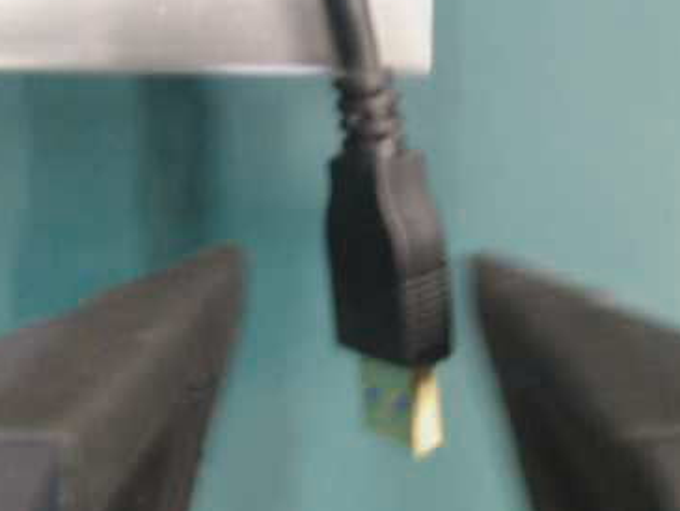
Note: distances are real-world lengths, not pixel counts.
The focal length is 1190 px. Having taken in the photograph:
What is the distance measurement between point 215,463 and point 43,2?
0.218 feet

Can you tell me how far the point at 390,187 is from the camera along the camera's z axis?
0.438ft

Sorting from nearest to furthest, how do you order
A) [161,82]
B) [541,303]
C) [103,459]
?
[103,459], [541,303], [161,82]

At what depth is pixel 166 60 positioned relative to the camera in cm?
16.1

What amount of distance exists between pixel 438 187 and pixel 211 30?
5.1cm

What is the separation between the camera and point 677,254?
20.1 cm

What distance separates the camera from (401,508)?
0.20 m

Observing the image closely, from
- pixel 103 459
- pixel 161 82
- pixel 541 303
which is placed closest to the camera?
pixel 103 459

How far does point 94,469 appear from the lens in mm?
83

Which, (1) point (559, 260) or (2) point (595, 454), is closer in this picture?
(2) point (595, 454)

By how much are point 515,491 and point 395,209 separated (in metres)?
0.05

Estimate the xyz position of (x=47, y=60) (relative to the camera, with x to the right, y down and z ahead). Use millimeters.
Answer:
(-40, -26, 159)

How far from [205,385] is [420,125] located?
0.288ft

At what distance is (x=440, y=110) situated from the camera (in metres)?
0.19

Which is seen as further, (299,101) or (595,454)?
(299,101)

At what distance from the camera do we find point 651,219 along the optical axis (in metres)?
0.20

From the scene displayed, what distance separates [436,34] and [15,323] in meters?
0.08

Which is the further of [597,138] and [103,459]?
[597,138]

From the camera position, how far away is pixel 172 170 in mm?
189

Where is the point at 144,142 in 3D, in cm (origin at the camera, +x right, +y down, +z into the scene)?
(-3.1, -1.8, 18.8)

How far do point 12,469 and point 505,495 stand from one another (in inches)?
1.44

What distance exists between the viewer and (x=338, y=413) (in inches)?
7.84

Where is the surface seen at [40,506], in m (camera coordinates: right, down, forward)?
(-0.018, 0.015, 0.072)
